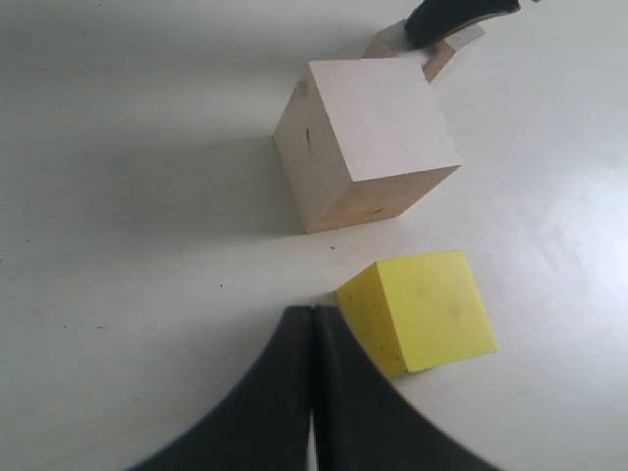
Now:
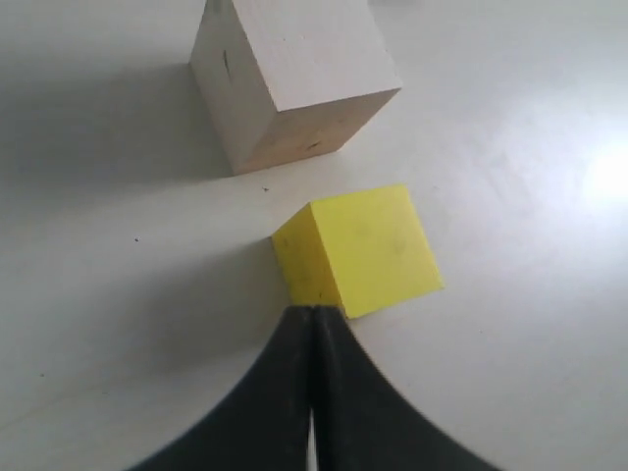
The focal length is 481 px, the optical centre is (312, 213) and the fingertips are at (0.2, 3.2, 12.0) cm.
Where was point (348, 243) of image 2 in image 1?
[409, 301]
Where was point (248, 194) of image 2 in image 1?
[317, 251]
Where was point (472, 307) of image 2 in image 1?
[526, 375]
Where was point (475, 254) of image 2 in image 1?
[528, 323]
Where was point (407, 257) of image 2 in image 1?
[463, 319]
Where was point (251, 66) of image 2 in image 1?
[332, 143]
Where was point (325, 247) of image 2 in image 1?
[388, 303]
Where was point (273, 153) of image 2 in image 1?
[342, 216]
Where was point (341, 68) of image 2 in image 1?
[409, 146]
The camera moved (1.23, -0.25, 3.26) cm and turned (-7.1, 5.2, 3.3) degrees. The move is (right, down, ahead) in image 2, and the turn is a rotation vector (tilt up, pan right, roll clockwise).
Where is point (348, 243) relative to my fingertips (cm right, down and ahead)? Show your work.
In image 1: (409, 301)
Lens distortion: small
With the camera's turn undone = (409, 301) rotated by (7.1, -5.2, -3.3) degrees = (366, 235)
Disparity in x = 366 - 348 = 18 px
Pixels from centre = 366 - 312 = 54 px
Depth = (focal length * move right - pixels from centre * move ahead) / disparity = (481 * 1.23 - 54 * 3.26) / 18 = (591.63 - 176.04) / 18 = 415.59 / 18 = 23.1 cm
Right of the camera = (x - centre x) * depth / focal length = (348 - 312) * 23.1 / 481 = 1.7 cm
Down from the camera = (y - centre y) * depth / focal length = (243 - 213) * 23.1 / 481 = 1.4 cm
From the fingertips = (right, down, depth) - fingertips = (1.7, 1.4, 23.1) - (0.2, 3.2, 12.0) = (1.5, -1.8, 11.1) cm
Between the fingers? no
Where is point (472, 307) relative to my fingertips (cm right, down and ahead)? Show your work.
In image 1: (526, 375)
Lens distortion: small, but the point shifts too little to triangulate reliably
Estimated depth ~ 33.0 cm
Right of the camera = (x - centre x) * depth / focal length = (472 - 312) * 33.0 / 481 = 11.0 cm
Down from the camera = (y - centre y) * depth / focal length = (307 - 213) * 33.0 / 481 = 6.4 cm
From the fingertips = (right, down, depth) - fingertips = (11.0, 6.4, 33.0) - (0.2, 3.2, 12.0) = (10.8, 3.2, 21.0) cm
Between the fingers? no
